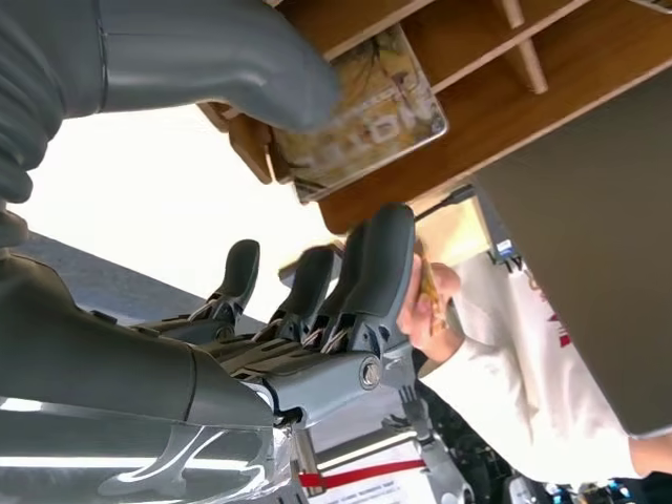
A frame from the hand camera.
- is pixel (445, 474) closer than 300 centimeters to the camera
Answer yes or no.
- yes
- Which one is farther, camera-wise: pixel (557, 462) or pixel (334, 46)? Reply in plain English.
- Measured from the camera, the farther of pixel (557, 462) and pixel (334, 46) is pixel (557, 462).
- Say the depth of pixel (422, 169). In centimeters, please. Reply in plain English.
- The depth at pixel (422, 169) is 17.7 centimeters.
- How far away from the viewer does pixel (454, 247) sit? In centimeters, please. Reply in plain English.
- The range from the camera to pixel (454, 247) is 55.9 centimeters.
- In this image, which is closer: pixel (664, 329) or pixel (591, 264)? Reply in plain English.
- Comparing how far pixel (664, 329) and pixel (591, 264) are from the camera, the nearer is pixel (664, 329).
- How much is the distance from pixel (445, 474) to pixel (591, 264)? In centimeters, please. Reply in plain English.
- The distance of pixel (445, 474) from pixel (591, 264) is about 170.1 centimeters.
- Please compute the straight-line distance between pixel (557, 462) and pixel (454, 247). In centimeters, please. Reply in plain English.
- The straight-line distance between pixel (557, 462) and pixel (454, 247) is 50.0 centimeters.
